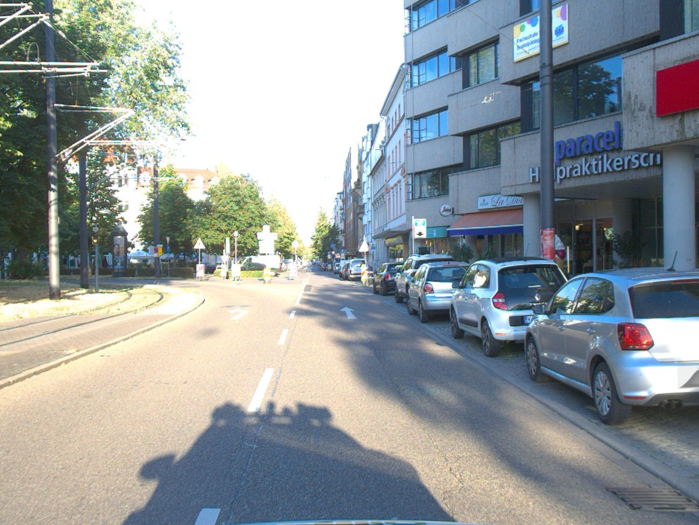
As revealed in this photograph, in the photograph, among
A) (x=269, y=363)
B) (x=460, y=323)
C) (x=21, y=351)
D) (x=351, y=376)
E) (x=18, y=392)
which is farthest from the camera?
(x=460, y=323)

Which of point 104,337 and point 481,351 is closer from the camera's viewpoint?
point 481,351

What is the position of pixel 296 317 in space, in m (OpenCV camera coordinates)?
(-1.51, 1.50, 20.19)

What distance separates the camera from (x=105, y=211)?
7271 cm

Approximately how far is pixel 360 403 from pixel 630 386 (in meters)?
2.84

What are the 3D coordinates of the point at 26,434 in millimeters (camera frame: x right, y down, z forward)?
(-2932, 1489, 6351)

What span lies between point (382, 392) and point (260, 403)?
1598mm

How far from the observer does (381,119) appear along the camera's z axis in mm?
71120

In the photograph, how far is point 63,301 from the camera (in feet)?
87.7

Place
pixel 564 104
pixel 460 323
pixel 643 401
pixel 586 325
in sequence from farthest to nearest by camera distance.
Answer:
pixel 564 104 > pixel 460 323 > pixel 586 325 > pixel 643 401

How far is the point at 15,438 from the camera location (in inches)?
250

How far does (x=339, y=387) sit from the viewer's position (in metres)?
8.94

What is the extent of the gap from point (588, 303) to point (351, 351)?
560 centimetres

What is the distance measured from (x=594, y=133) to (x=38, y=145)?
66.7 ft

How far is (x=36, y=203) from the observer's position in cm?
2666

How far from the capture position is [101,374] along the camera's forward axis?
998 centimetres

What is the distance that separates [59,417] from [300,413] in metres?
2.48

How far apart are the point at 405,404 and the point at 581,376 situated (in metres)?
1.93

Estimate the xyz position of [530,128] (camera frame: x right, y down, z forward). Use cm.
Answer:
(651, -458, 2551)

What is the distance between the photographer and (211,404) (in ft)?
25.5

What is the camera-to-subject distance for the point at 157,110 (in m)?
47.8

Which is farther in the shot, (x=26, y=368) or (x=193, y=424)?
(x=26, y=368)

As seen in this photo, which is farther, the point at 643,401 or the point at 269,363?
the point at 269,363
